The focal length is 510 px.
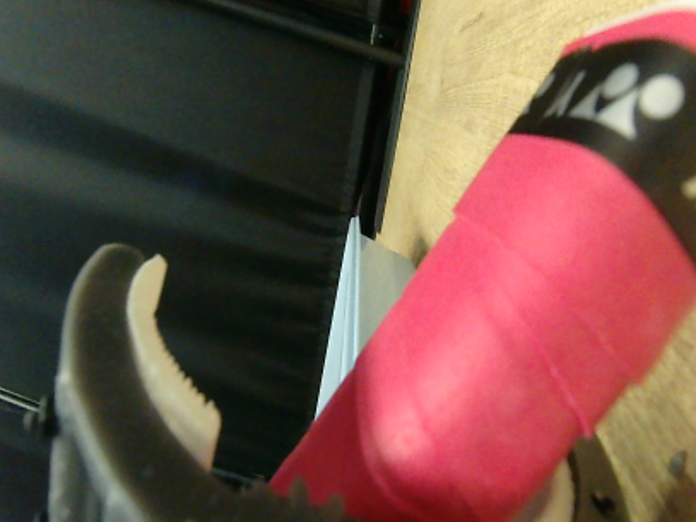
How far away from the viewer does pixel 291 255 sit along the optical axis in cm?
61.0

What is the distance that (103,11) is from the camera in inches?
20.93

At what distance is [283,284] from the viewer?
24.38 inches

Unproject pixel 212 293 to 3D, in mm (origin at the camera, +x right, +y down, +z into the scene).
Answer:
(-165, 40, 613)

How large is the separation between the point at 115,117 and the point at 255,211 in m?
0.195

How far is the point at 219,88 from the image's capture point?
55.6 centimetres

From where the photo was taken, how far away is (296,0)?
1.765ft

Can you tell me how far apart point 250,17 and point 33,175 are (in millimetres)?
316

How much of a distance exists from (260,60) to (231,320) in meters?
0.313

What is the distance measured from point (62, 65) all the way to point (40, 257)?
229mm

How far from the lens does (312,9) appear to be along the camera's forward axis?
1.776 ft

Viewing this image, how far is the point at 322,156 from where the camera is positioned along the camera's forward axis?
580 millimetres

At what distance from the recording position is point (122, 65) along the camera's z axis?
546mm

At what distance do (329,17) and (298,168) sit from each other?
0.173 meters

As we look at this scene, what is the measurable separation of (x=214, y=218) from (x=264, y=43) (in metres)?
0.210

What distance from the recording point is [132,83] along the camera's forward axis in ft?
1.807

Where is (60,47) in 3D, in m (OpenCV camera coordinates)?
(-0.327, -0.243, 0.539)

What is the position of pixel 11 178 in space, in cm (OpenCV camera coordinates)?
(-39.9, -9.6, 57.2)
